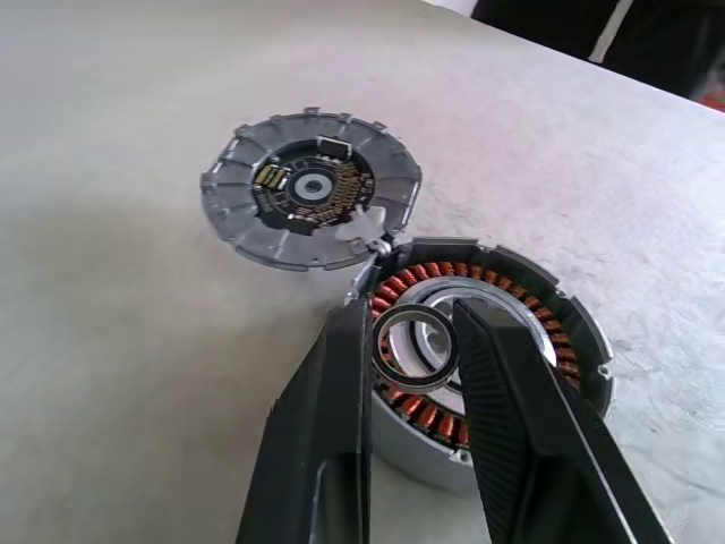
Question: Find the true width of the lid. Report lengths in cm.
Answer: 8.7 cm wide.

